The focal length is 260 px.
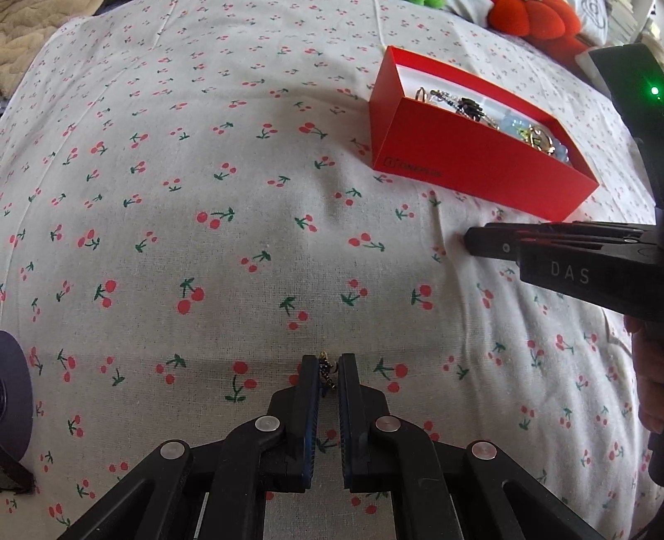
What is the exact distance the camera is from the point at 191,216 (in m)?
0.146

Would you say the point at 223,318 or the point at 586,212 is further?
the point at 586,212

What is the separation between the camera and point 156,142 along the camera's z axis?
0.167 m

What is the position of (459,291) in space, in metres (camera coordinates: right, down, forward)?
(0.068, 0.006, 0.155)

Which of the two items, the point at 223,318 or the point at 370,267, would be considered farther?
the point at 370,267

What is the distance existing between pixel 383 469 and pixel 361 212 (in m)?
0.132

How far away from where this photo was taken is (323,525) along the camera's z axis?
0.295 ft

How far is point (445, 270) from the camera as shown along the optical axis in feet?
0.523

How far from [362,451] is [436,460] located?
0.77 inches

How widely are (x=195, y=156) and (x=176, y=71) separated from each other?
0.513 feet

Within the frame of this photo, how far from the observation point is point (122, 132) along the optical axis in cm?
17.1

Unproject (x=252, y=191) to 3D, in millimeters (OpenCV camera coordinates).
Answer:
(-44, -49, 159)

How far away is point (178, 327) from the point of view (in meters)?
0.121

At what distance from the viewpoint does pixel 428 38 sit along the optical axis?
1.050 feet

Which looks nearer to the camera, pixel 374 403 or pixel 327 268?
pixel 374 403

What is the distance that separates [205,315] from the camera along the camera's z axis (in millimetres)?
126

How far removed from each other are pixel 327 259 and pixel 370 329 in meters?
0.040
